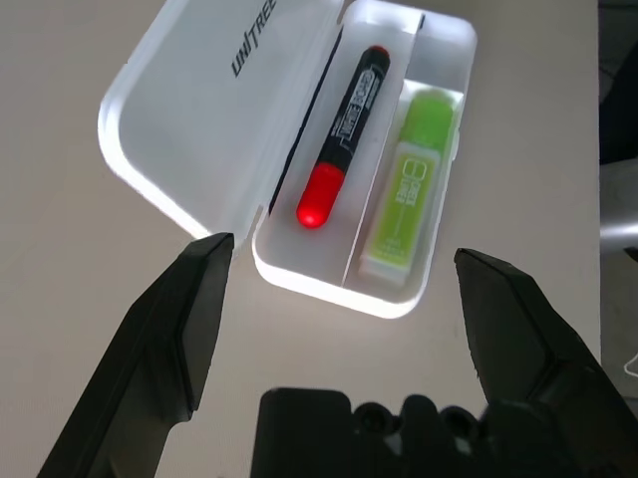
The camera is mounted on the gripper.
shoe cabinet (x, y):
Not in the image.
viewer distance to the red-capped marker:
21 centimeters.
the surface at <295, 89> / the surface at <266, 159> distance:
5 centimeters.
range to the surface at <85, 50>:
27 centimeters.
